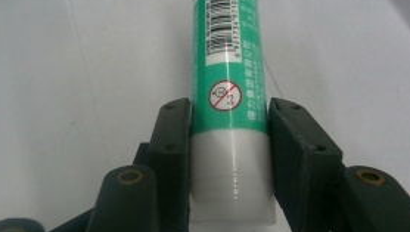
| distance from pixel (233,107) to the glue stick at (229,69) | 1.1 cm. |
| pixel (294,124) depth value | 8.4 cm. |
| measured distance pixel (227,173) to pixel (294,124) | 2.2 cm. |
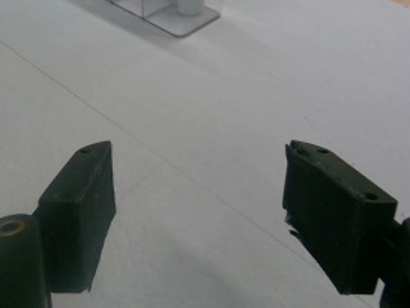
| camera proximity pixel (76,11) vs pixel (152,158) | Pixel (152,158). |
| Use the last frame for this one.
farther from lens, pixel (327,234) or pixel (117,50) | Pixel (117,50). |
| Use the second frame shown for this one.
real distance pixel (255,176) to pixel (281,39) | 14.4 cm. |
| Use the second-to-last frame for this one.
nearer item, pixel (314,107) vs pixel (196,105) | Pixel (196,105). |
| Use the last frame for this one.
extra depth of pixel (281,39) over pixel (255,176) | 9.0 cm. |
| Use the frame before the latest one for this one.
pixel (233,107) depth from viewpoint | 9.1 cm. |
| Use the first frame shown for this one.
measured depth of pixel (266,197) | 8.6 cm. |
